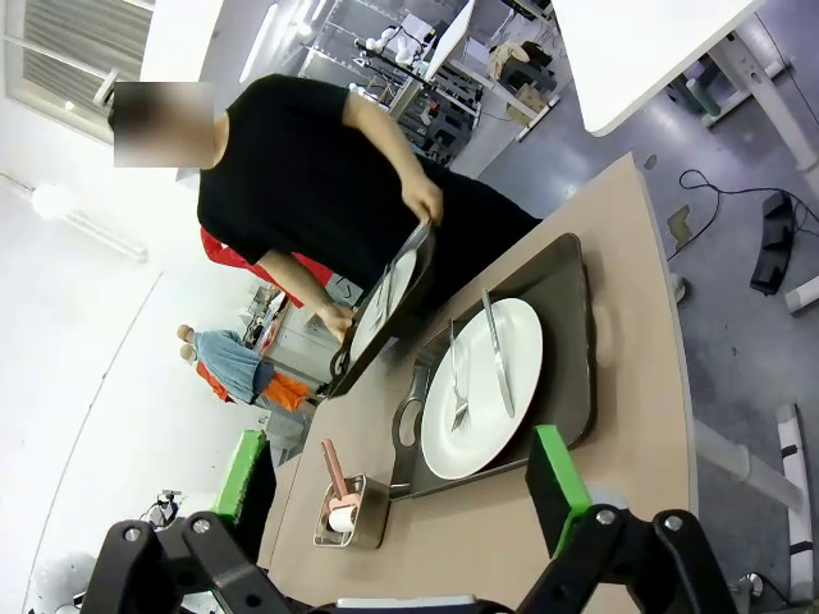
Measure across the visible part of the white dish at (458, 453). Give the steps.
Real span ≈ 25.3 cm
Edge pixels: (444, 477), (520, 299)
Span in the image = sqrt((520 - 444)^2 + (477 - 299)^2) = 194 px
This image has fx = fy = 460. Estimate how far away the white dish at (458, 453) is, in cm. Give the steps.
Distance from the camera = focal length * real span / span in the image = 460 * 25.3 / 194 = 60.0 cm
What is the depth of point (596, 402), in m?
0.44
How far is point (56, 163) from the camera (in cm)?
395.2
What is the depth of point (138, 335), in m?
4.44
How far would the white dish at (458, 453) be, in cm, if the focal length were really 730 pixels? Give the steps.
Distance from the camera = focal length * real span / span in the image = 730 * 25.3 / 194 = 95.2 cm
